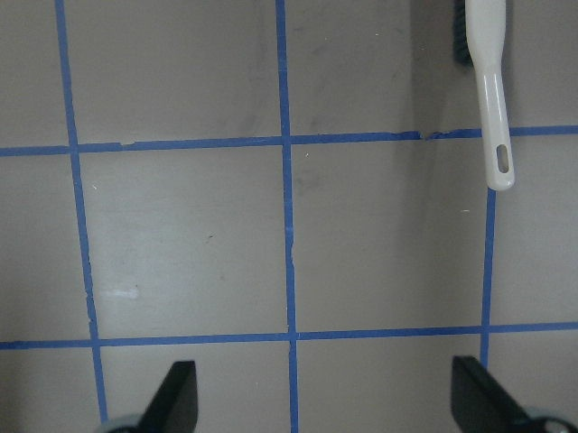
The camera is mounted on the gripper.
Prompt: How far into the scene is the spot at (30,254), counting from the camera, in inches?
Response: 19.8

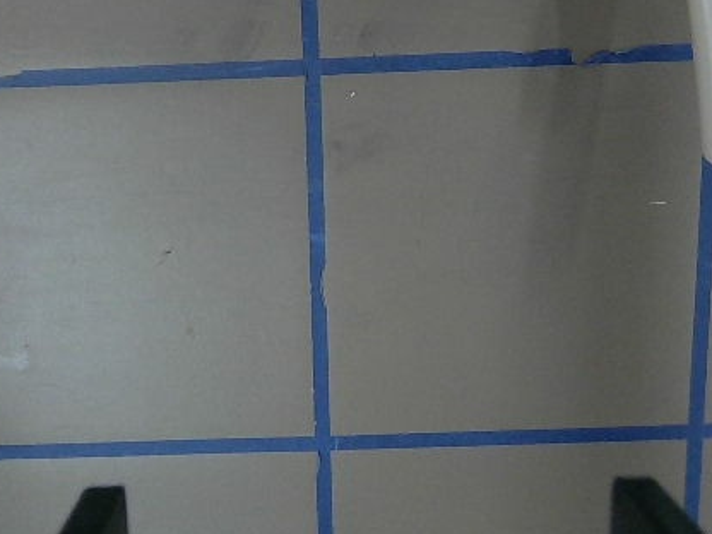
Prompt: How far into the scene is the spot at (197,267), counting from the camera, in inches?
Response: 19.3

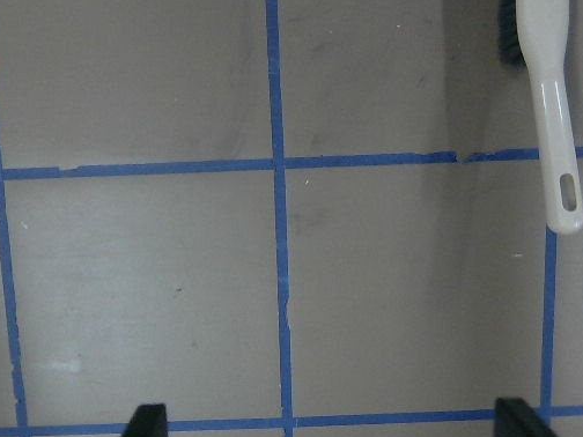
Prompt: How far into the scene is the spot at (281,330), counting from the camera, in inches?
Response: 19.1

